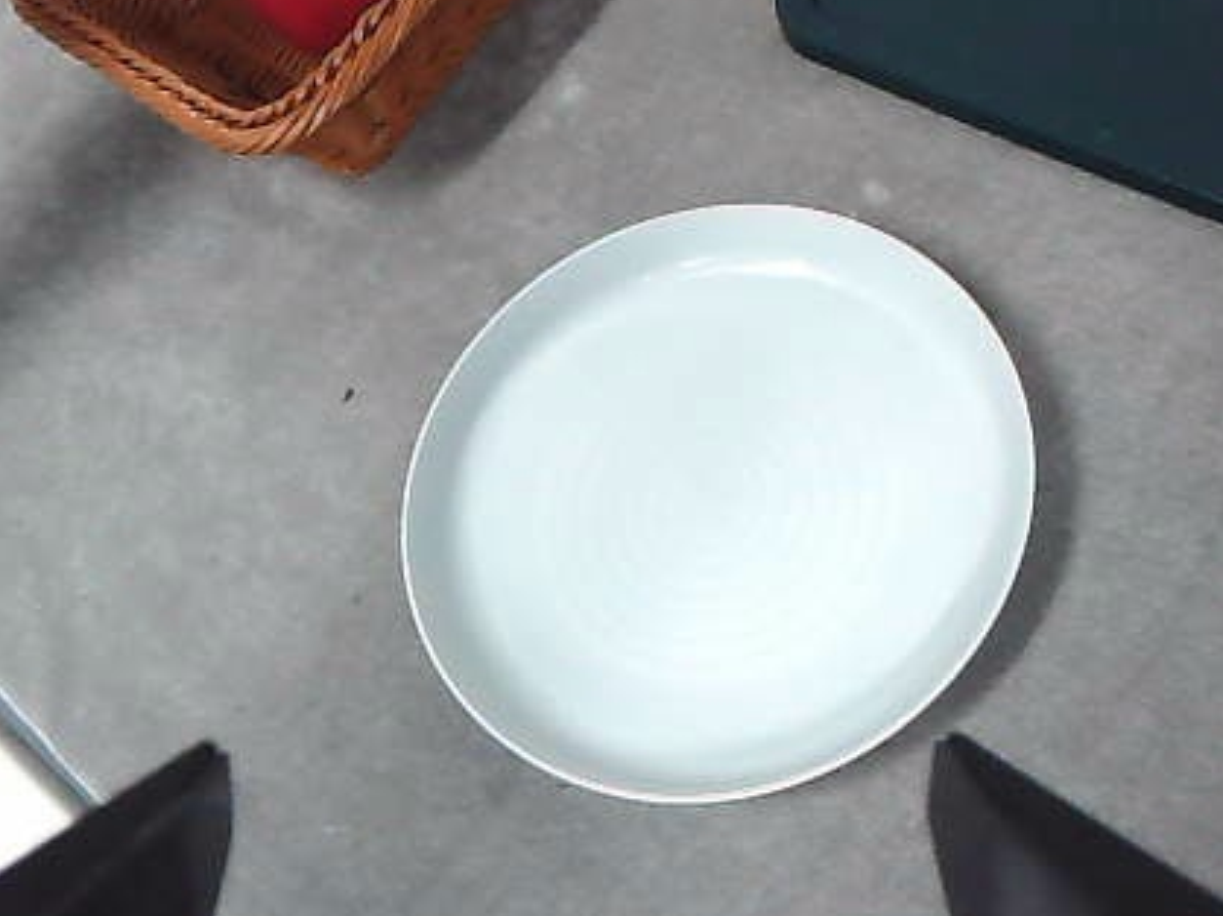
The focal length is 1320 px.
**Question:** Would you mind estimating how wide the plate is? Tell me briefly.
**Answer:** Probably around 7.3 inches.

